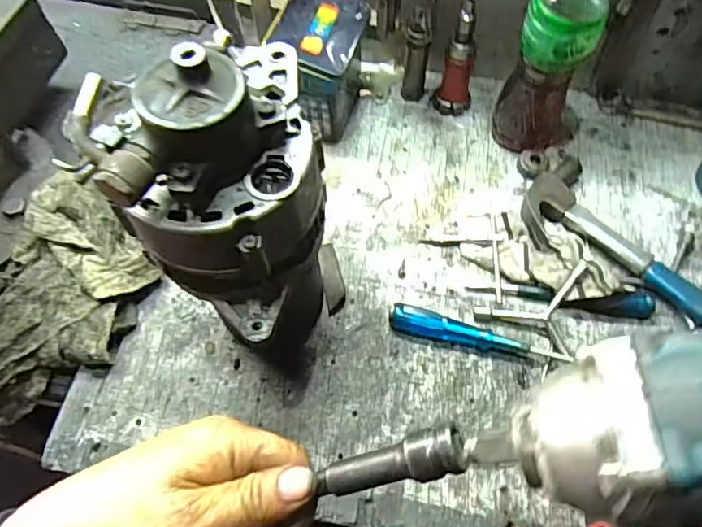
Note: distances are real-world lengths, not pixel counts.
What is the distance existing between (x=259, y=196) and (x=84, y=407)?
1.107 ft

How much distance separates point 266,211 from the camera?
340mm

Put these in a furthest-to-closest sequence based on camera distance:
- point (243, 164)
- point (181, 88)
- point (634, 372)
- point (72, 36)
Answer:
point (72, 36)
point (243, 164)
point (181, 88)
point (634, 372)

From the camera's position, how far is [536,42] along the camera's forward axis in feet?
1.773

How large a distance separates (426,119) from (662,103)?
33.7cm

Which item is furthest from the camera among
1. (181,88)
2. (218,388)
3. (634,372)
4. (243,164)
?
(218,388)

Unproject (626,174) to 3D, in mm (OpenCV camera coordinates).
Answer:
(347, -112, 661)

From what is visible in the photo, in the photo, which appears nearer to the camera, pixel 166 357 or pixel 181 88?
pixel 181 88

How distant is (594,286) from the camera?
555 millimetres

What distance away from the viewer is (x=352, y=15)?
61.8cm

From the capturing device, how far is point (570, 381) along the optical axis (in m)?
0.193

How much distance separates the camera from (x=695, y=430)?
161mm

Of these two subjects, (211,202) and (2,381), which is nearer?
(211,202)

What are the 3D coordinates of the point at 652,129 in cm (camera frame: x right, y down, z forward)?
(40.0, -17.8, 69.3)

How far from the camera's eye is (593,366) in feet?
0.628

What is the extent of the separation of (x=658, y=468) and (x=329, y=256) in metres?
0.469

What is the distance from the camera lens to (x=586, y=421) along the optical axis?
182mm

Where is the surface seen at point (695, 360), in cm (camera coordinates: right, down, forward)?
(11.3, 3.2, 17.3)

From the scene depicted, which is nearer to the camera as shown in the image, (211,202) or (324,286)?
(211,202)

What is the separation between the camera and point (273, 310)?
1.351 feet

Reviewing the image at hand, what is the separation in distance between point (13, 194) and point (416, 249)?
0.473 m

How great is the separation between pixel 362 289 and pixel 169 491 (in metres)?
0.363

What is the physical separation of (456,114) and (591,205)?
210 mm
